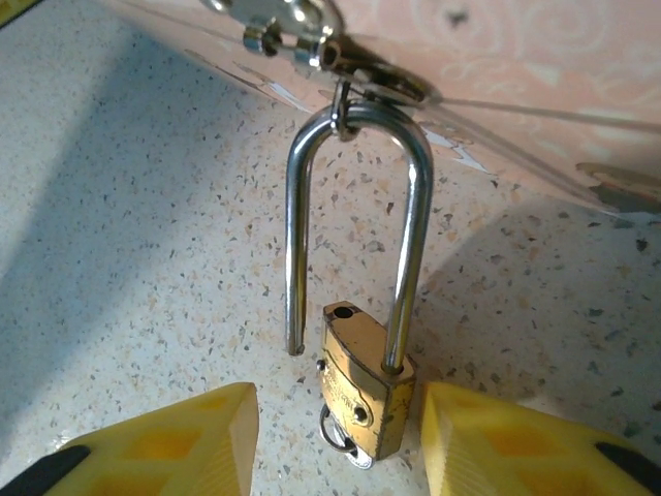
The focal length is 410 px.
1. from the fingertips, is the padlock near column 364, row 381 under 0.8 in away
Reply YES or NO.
YES
